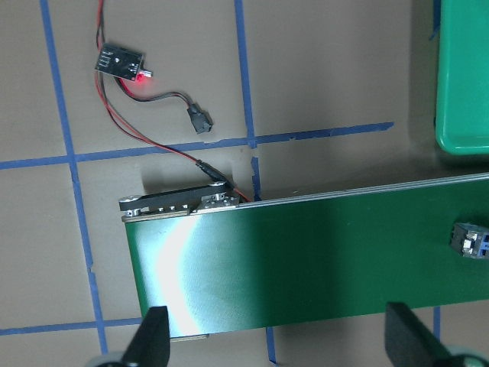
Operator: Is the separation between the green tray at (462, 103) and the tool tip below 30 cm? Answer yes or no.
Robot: no
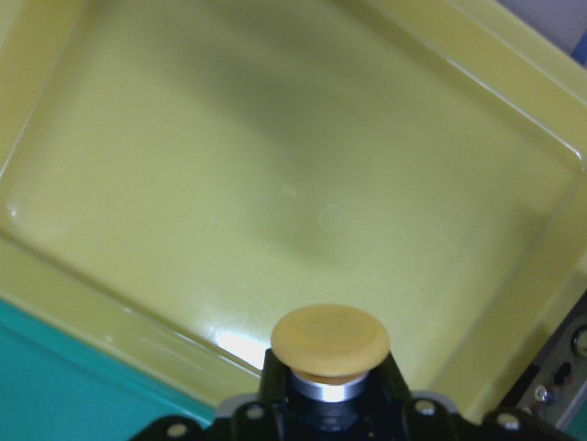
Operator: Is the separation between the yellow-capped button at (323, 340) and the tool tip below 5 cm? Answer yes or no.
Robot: yes
